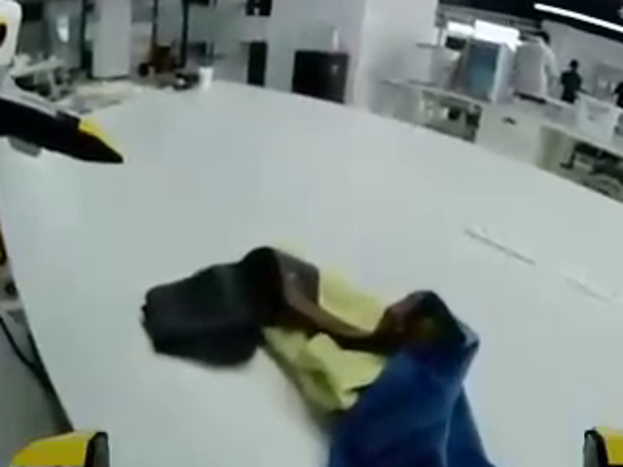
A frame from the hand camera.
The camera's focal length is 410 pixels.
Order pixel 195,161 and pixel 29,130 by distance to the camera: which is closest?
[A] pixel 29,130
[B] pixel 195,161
[A]
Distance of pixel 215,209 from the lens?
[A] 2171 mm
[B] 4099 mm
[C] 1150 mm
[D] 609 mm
[D]
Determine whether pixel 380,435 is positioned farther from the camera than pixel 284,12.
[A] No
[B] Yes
[A]
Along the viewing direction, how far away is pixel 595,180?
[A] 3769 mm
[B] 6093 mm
[A]
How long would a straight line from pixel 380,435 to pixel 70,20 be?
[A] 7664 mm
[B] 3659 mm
[A]
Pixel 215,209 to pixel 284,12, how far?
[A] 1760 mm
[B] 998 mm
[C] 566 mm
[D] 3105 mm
[D]
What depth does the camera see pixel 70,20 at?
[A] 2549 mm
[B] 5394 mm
[B]
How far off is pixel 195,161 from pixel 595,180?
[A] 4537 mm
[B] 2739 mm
[A]
